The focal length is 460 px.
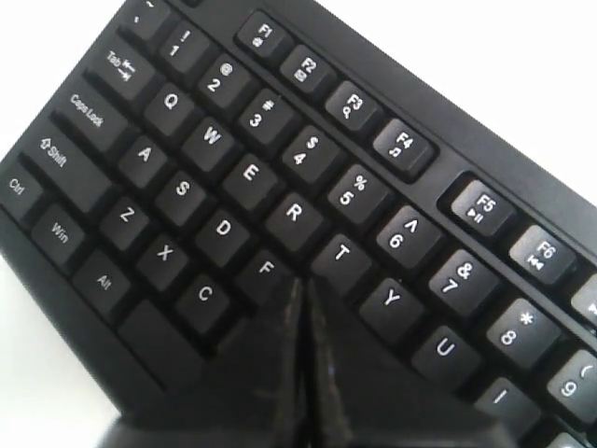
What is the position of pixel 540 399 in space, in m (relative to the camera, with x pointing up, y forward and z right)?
(-0.051, 0.121, 0.063)

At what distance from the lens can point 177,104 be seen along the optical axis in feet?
0.51

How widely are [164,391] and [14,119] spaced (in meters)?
0.13

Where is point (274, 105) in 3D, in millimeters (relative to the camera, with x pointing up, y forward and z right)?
(32, 146, -8)

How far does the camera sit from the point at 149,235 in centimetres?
15.2

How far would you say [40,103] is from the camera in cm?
18.7

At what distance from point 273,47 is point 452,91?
0.06m

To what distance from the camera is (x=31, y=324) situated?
178 mm

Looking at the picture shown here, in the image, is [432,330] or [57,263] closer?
[432,330]

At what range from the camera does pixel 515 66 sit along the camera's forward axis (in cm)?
15.6

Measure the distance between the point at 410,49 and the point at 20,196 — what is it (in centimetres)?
14.8

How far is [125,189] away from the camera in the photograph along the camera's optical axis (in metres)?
0.16

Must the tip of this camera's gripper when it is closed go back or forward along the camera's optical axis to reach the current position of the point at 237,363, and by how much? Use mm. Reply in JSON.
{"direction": "back", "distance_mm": 46}

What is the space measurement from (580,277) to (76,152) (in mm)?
161

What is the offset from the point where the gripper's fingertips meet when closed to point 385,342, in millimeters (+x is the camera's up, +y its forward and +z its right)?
(-5, 11, 23)

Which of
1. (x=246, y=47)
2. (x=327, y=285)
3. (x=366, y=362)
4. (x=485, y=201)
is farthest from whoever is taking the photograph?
(x=246, y=47)

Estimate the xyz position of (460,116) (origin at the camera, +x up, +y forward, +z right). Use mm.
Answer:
(26, 136, 48)

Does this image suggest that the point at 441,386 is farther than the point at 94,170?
No

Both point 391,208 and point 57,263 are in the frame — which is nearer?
point 391,208

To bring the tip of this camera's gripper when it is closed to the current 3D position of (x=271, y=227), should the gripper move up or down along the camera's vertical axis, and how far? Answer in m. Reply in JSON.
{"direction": "up", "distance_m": 0.027}

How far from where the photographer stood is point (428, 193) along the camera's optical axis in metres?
0.14

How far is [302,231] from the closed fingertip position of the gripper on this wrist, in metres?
0.03

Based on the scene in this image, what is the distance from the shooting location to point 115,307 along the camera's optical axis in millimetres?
153

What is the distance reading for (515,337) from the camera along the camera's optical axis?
123mm

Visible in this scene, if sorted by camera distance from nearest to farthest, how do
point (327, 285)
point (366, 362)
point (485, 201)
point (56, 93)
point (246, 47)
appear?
1. point (366, 362)
2. point (327, 285)
3. point (485, 201)
4. point (246, 47)
5. point (56, 93)

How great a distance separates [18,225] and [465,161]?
0.15m

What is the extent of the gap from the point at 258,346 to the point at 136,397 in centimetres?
9.3
